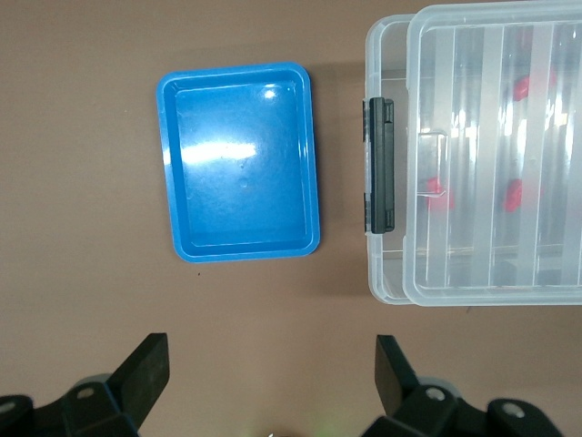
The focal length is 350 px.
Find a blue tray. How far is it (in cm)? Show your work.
Position in the image: (237, 123)
Edges: (231, 67), (248, 259)
Apparent size = √((248 - 231)² + (259 - 67)²) = 193 px
Physical size ≈ 32.7 cm
Depth = focal length × physical size / apparent size = 350 × 32.7 / 193 = 59.3 cm
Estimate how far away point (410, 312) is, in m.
0.670
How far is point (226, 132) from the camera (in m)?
0.628
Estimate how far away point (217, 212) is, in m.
0.648
